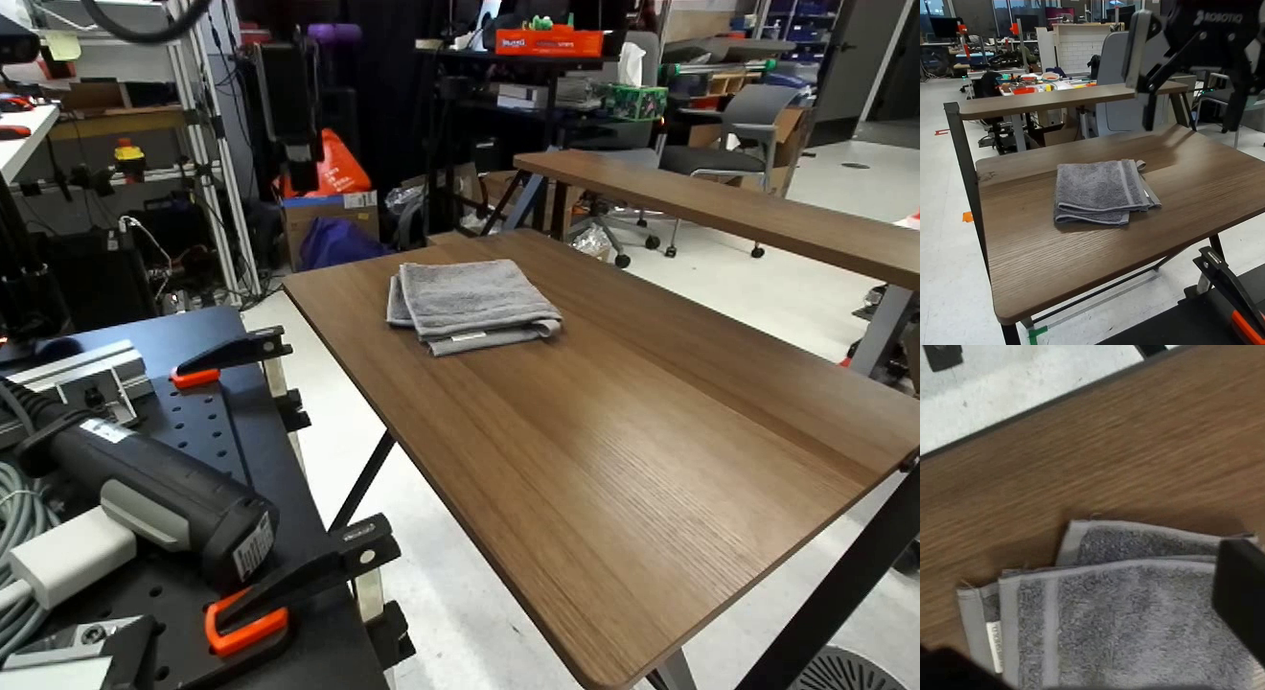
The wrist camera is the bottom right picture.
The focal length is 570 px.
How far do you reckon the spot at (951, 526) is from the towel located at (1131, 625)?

Just about 142 millimeters.

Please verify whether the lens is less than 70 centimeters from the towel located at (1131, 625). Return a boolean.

True

